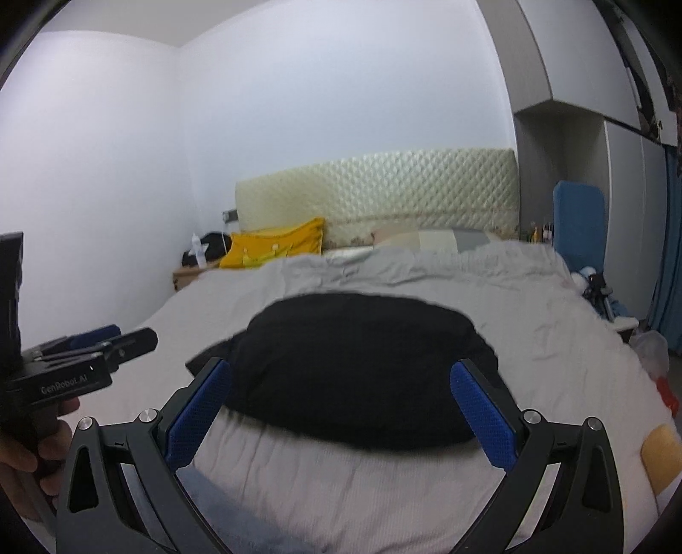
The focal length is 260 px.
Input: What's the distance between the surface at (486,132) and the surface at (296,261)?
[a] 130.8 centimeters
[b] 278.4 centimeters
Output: [a] 130.8 centimeters
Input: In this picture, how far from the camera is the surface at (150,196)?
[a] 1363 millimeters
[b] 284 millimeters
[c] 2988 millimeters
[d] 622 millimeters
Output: [a] 1363 millimeters
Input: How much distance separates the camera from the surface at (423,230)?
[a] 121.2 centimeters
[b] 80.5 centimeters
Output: [a] 121.2 centimeters
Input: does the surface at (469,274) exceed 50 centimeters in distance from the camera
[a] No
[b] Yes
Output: [b] Yes
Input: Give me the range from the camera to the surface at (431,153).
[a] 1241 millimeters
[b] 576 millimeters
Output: [a] 1241 millimeters
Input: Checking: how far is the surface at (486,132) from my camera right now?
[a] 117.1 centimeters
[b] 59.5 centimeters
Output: [a] 117.1 centimeters
